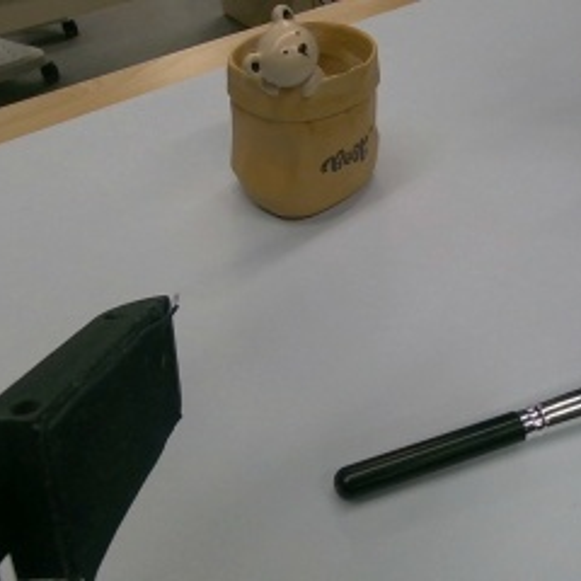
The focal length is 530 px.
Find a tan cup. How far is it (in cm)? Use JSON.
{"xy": [303, 139], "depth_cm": 25.7}
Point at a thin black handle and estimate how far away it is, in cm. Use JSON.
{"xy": [371, 475], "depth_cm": 18.8}
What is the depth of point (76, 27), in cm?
189.1
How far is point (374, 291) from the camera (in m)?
0.258
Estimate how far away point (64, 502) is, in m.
0.063
